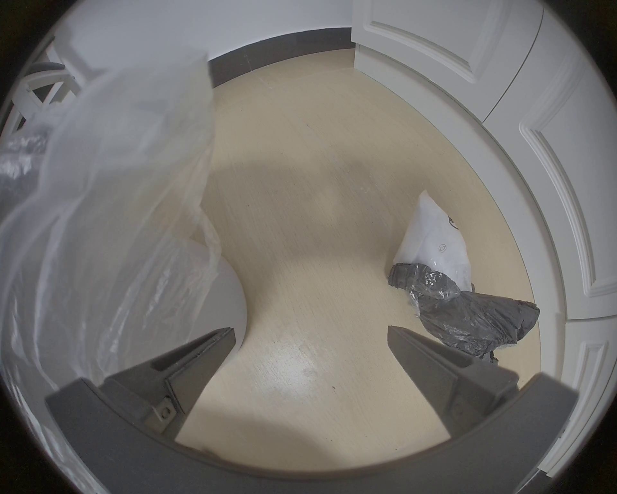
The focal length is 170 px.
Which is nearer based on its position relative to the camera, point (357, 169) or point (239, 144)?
point (357, 169)

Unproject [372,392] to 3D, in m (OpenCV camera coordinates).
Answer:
(0.086, 0.193, 0.170)

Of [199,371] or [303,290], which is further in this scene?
[303,290]

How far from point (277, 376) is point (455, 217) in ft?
1.181

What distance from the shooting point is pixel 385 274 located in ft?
0.677

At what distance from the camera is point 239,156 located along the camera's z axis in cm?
27.2

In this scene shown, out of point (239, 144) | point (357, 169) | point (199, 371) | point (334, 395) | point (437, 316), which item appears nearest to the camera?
point (199, 371)

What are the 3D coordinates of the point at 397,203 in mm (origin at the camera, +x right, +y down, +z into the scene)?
(133, -67, 227)

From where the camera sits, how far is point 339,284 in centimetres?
20.8

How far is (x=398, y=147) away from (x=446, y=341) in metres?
0.306

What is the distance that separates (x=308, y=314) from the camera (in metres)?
0.202

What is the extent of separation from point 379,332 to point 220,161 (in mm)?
385

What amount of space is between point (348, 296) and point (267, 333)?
0.116 metres

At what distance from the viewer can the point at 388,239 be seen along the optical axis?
21.6cm

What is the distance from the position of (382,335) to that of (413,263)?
10.3cm

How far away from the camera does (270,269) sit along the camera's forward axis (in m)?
0.219

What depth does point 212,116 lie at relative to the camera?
319mm

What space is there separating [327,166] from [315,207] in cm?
7.6

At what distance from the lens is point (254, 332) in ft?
0.661

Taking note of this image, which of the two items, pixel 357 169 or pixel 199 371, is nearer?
pixel 199 371

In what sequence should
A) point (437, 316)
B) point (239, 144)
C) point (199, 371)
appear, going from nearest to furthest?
point (199, 371) → point (437, 316) → point (239, 144)

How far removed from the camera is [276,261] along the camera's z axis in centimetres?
22.1

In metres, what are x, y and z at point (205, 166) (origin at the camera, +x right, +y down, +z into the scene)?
(-0.205, -0.160, 0.276)
